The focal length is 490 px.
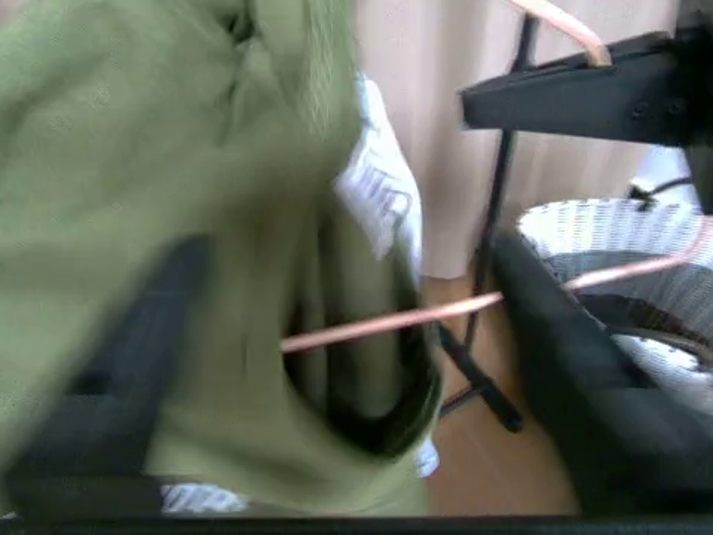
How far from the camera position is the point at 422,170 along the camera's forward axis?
0.934 meters

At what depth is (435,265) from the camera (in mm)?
1180

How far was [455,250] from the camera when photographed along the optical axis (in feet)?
3.807

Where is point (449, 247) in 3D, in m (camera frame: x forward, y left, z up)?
(1.147, -0.209, 0.048)

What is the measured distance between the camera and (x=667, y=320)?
1082 mm

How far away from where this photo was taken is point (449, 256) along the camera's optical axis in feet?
3.851

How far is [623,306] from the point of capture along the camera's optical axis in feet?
3.582

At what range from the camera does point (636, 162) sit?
1.185 m

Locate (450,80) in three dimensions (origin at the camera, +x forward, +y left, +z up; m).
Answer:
(0.801, -0.150, 0.303)

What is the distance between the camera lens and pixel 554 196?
3.834 ft

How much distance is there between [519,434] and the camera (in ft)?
3.594
